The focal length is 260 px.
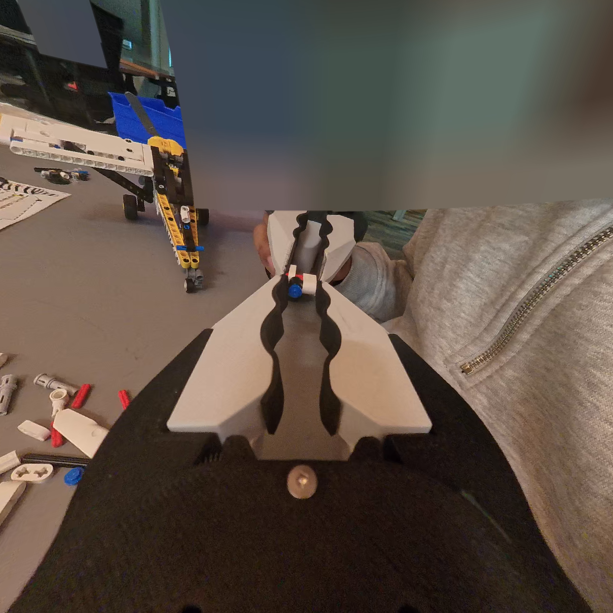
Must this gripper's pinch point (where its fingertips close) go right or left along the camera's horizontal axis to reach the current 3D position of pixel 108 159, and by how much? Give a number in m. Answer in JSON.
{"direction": "left", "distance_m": 0.194}

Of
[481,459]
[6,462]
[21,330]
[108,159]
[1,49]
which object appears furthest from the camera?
[1,49]

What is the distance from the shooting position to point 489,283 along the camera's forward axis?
17.3 centimetres

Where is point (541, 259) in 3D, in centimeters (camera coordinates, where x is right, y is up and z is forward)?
(13.1, 2.6, 14.3)

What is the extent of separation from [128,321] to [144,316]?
0.013 metres

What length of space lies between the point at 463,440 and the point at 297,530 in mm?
43

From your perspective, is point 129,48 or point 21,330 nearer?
point 21,330

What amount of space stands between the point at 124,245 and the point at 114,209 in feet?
0.325

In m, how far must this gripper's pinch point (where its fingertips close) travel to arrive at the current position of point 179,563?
0.126

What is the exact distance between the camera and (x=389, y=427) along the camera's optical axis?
0.064 m

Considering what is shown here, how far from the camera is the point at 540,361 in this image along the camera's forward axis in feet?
0.433

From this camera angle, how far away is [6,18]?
7.679ft

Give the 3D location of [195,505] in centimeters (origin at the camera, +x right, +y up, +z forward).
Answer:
(-2.0, -3.6, 4.7)

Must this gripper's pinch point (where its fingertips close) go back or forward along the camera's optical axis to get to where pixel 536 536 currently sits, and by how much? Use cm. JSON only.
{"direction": "back", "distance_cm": 10.6}

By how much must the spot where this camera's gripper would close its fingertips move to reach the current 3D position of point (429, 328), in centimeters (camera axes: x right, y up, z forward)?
(9.4, -3.1, 4.4)

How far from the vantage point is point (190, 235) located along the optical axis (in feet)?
0.810

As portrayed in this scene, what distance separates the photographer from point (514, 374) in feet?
0.478

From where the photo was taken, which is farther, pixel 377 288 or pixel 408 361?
pixel 377 288

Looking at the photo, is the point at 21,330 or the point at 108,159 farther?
the point at 108,159

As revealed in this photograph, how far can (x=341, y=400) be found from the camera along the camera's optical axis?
7.1cm

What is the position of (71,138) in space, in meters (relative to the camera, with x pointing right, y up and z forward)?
(-0.225, 0.161, 0.246)

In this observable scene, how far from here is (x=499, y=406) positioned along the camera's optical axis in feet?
0.482

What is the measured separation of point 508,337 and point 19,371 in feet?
0.995

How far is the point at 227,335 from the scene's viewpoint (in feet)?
0.306

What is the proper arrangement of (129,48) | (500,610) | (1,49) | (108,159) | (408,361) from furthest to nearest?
(129,48) > (1,49) > (108,159) > (408,361) > (500,610)

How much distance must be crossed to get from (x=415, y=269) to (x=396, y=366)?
0.264 m

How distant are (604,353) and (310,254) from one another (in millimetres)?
198
